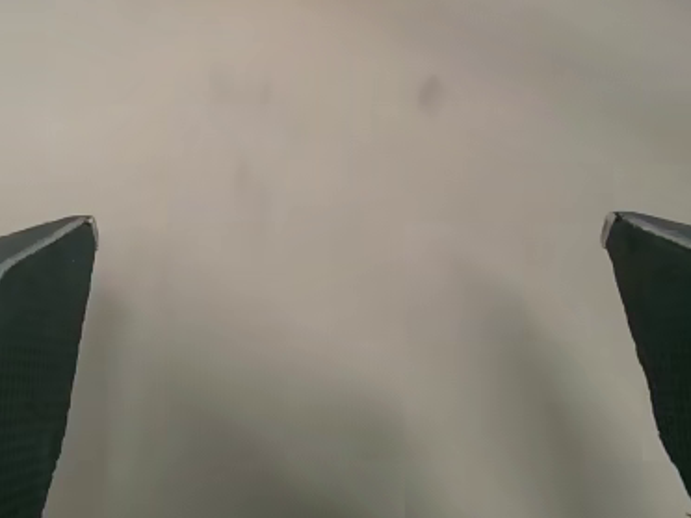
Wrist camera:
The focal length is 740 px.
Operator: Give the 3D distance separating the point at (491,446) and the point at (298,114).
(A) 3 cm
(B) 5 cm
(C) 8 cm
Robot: (C)
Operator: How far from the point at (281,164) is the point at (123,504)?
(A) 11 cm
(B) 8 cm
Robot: (B)
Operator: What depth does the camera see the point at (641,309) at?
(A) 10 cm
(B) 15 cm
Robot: (A)
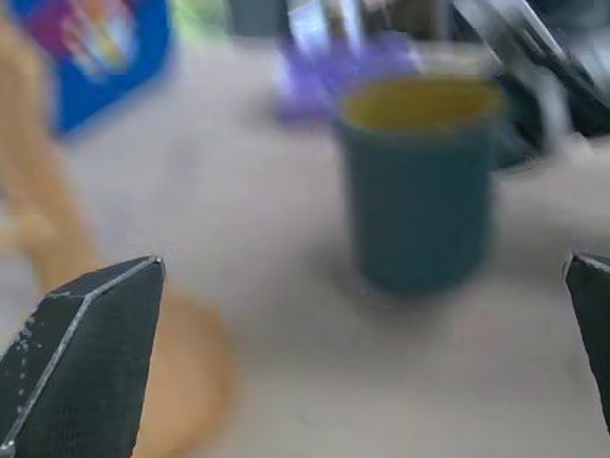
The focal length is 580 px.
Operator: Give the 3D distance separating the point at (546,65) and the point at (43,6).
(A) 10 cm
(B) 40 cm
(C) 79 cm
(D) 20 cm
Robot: (B)
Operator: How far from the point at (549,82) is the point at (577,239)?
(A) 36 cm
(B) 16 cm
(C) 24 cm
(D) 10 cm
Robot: (D)
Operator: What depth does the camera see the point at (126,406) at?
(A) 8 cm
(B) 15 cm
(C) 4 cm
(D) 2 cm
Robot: (A)
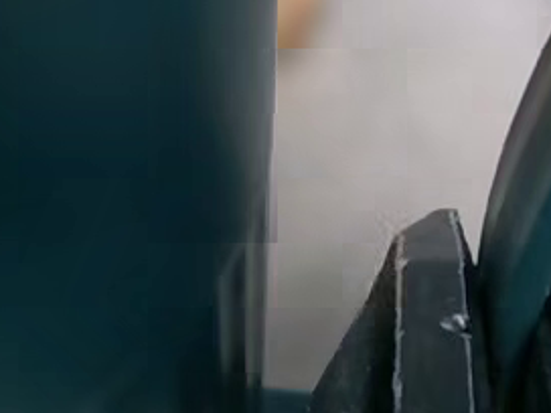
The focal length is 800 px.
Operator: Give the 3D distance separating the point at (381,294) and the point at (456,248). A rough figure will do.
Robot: 1 cm.
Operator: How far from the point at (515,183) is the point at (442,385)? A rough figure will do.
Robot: 2 cm.
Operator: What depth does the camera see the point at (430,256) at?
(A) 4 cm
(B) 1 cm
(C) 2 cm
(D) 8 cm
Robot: (D)
